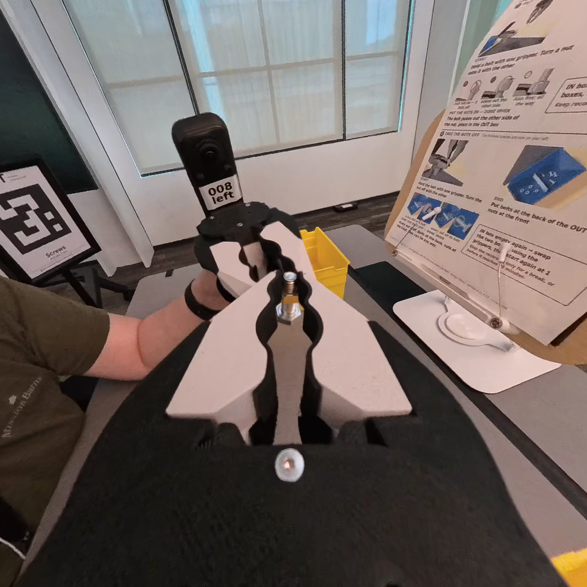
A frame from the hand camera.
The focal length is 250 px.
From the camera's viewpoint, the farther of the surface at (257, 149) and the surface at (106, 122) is the surface at (257, 149).
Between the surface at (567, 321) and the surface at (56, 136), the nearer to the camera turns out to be the surface at (567, 321).
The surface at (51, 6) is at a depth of 176 centimeters.
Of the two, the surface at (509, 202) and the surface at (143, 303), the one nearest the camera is the surface at (509, 202).
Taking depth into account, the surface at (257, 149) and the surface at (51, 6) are 169 centimeters apart.
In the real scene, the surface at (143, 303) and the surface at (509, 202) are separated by 76 centimeters, point to point.
